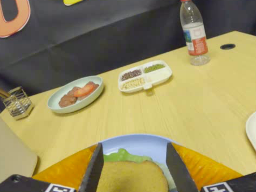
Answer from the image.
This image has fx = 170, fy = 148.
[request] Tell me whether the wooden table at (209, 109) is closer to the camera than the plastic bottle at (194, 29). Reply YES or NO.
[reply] YES
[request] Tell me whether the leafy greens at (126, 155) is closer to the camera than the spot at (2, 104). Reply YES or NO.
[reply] YES
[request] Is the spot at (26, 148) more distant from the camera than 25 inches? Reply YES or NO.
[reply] NO
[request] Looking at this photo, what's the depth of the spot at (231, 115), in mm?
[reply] about 274 millimetres
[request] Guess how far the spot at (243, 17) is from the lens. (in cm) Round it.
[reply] about 67 centimetres
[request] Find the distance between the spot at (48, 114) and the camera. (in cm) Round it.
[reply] about 52 centimetres
